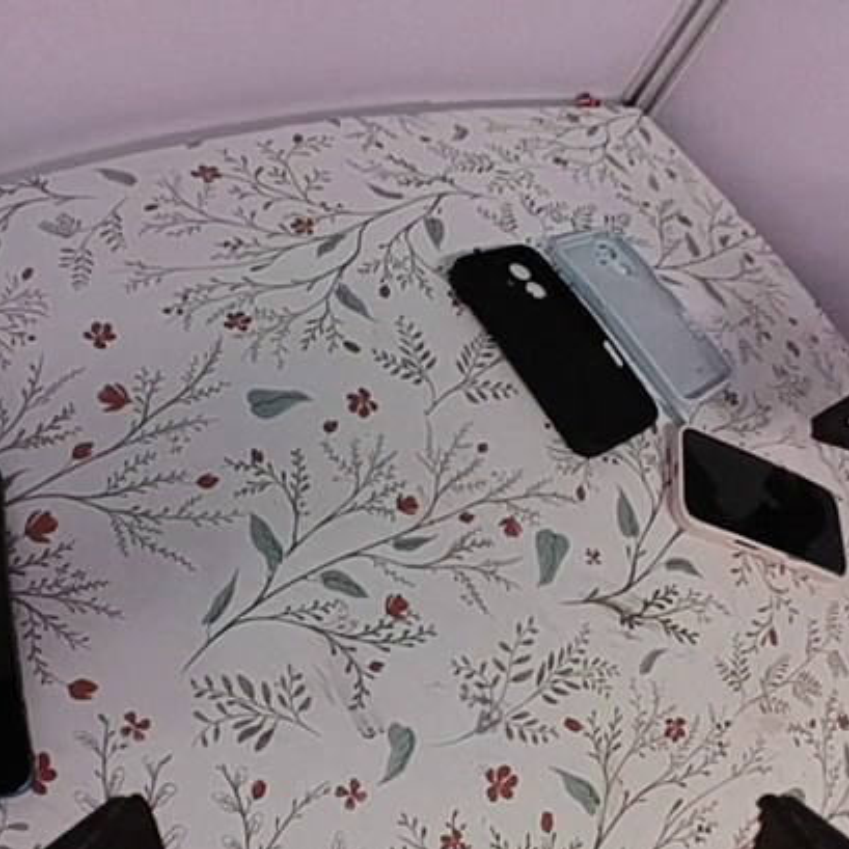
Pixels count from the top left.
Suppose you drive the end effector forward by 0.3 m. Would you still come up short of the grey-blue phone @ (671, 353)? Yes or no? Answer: yes
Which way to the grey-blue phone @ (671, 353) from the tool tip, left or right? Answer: right
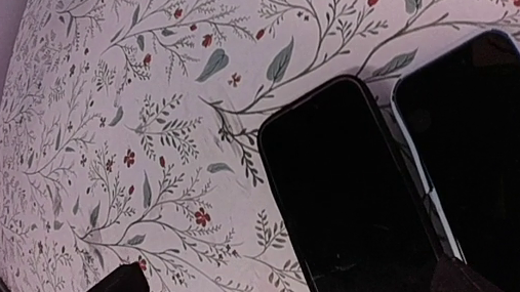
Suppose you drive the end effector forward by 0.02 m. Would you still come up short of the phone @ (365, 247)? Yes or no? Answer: yes
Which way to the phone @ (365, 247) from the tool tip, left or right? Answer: right
